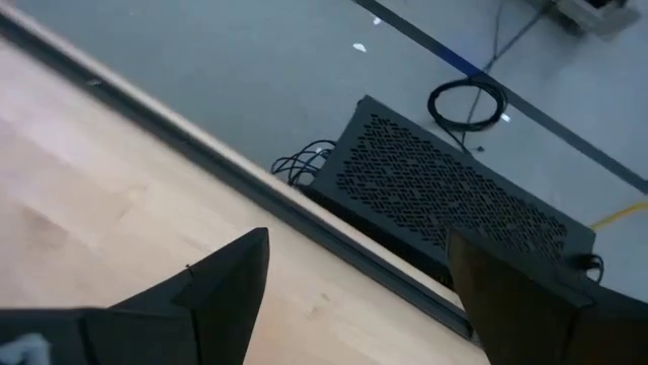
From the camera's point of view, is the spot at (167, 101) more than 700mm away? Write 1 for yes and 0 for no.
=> 1
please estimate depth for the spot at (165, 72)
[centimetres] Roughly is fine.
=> 126cm
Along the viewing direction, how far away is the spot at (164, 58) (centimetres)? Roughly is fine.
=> 127cm
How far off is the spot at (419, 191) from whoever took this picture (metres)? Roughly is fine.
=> 0.67m
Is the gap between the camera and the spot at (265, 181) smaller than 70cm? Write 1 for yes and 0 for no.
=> 1
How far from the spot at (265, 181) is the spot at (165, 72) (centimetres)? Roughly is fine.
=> 117cm
